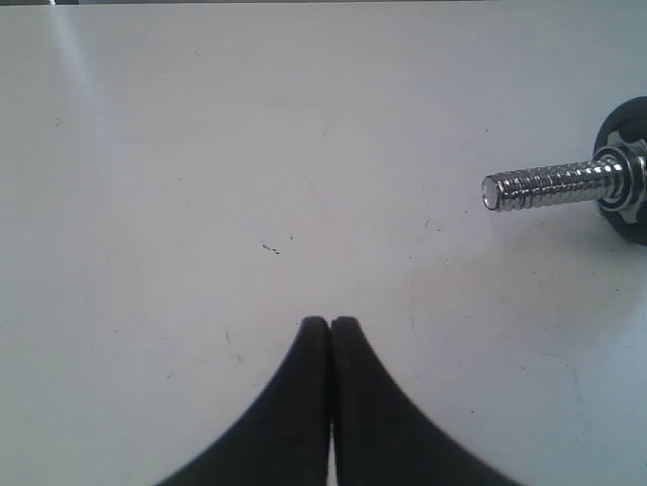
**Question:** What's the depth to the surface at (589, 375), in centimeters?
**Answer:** 25.7 cm

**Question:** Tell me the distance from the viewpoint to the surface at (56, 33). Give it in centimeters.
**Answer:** 59.2 cm

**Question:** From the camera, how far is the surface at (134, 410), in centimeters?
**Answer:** 24.1 cm

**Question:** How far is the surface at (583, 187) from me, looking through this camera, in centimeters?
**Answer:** 29.9 cm

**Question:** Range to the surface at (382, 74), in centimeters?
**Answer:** 50.9 cm

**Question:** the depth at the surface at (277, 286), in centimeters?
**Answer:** 30.0 cm

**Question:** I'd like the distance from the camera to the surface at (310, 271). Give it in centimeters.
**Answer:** 30.9 cm

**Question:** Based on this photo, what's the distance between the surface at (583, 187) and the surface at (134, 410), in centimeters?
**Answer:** 27.5 cm

